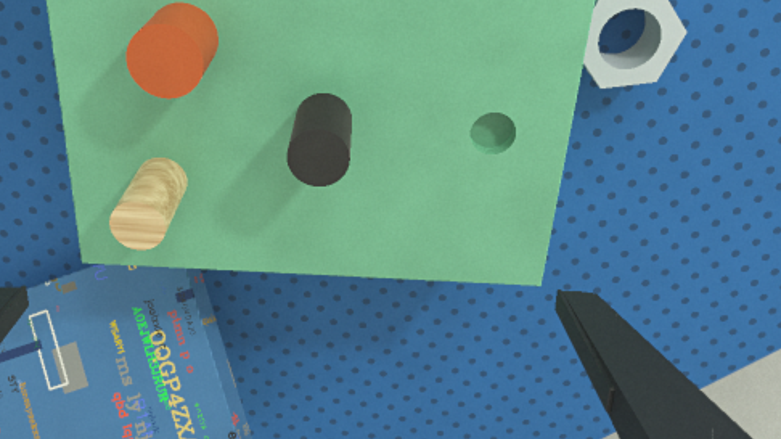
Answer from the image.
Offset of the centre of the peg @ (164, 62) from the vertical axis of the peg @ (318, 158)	4.5 cm
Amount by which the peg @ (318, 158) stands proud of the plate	2.6 cm
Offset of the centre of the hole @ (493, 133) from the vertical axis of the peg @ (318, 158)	4.9 cm
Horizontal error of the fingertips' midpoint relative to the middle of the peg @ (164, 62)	4.8 cm
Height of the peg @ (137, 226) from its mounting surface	2.8 cm
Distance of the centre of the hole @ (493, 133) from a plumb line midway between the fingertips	5.1 cm
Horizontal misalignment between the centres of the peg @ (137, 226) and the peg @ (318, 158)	5.3 cm
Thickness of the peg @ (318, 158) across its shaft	1.6 cm
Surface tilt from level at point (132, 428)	31°
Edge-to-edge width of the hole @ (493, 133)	1.3 cm
